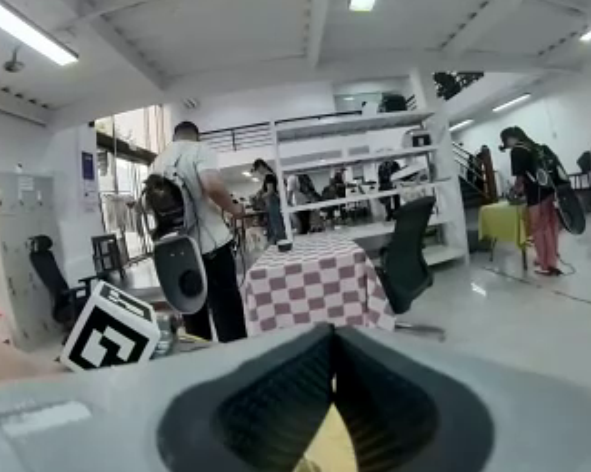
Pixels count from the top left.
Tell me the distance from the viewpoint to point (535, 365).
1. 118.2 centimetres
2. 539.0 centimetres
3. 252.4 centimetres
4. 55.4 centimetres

1. 118.2 centimetres

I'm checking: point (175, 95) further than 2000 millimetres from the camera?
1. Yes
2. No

1. Yes

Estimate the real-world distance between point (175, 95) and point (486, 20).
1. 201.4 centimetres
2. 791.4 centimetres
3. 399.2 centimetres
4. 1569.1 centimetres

3. 399.2 centimetres

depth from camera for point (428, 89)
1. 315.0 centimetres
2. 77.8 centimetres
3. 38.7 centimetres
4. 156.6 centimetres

1. 315.0 centimetres

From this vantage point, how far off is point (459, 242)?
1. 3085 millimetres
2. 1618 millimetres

1. 3085 millimetres

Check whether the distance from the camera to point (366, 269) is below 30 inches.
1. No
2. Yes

1. No

